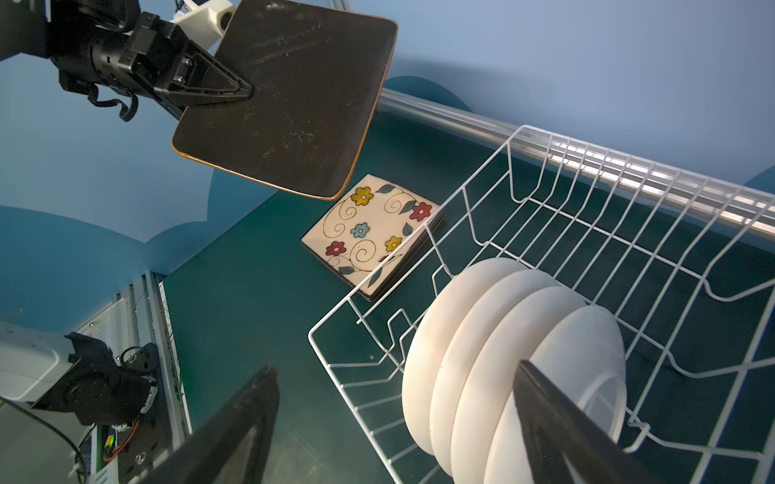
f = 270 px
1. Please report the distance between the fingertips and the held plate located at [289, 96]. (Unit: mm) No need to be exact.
272 mm
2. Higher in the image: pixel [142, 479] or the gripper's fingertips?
the gripper's fingertips
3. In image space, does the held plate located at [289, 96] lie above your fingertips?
yes
